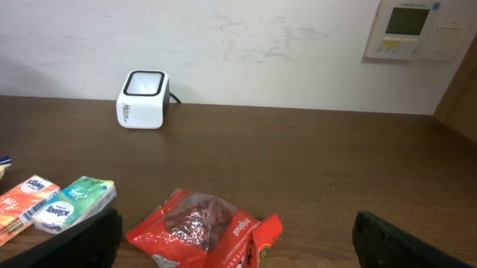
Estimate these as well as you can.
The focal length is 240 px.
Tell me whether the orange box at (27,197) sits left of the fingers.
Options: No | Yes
Yes
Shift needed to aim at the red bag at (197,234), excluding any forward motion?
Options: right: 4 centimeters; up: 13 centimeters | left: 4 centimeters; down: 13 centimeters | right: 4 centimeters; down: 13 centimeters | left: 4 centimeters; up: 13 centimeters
left: 4 centimeters; down: 13 centimeters
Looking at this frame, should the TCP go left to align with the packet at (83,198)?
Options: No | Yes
Yes
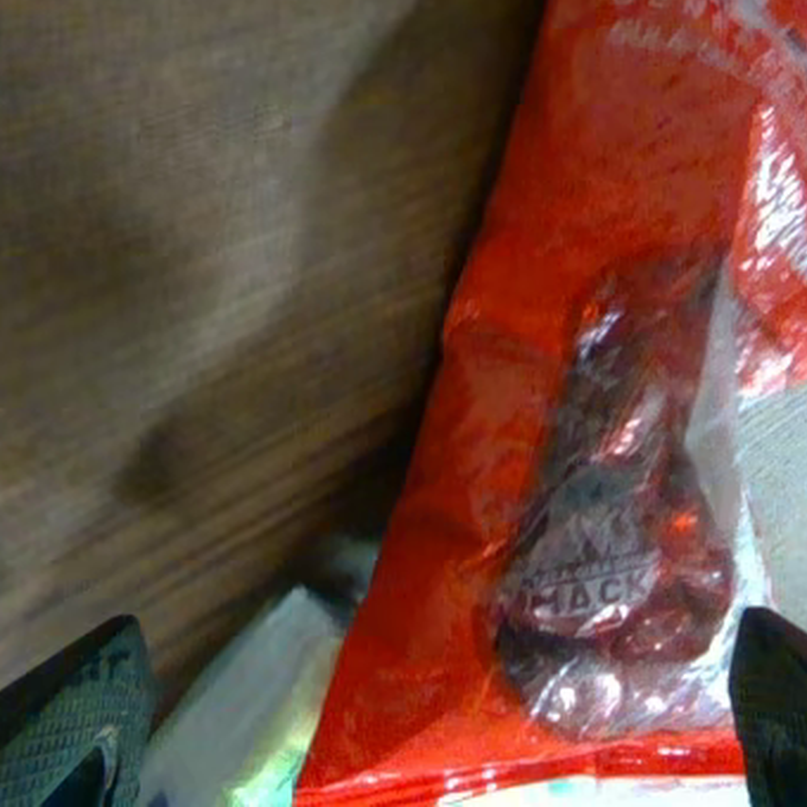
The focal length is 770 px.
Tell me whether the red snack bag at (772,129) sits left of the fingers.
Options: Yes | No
No
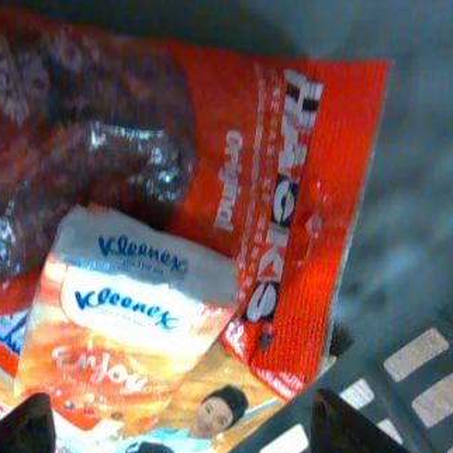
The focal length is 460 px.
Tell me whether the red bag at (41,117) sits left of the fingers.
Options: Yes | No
Yes
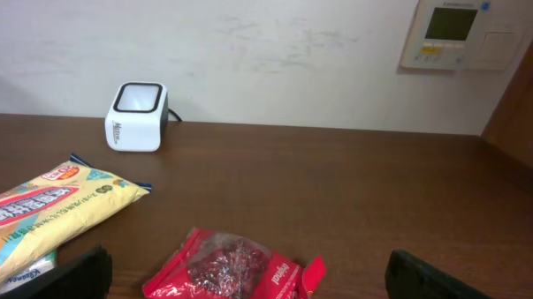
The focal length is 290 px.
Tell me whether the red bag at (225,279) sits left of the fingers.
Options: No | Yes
Yes
